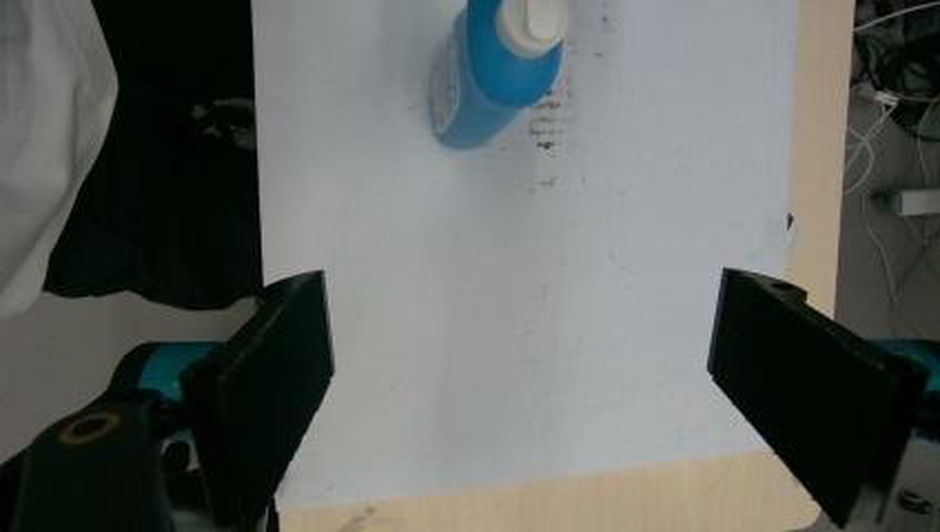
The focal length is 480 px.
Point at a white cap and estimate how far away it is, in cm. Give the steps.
Position in the image: (526, 27)
Endpoints: (497, 28), (566, 28)
Apparent size = 566 - 497 = 69 px
Actual size: about 3.2 cm
Distance from the camera = focal length * actual size / apparent size = 480 * 3.2 / 69 = 22.3 cm
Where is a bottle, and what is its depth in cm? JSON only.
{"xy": [497, 60], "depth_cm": 24.2}
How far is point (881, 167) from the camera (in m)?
1.300
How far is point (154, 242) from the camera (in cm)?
45.3
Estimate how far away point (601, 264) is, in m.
0.444
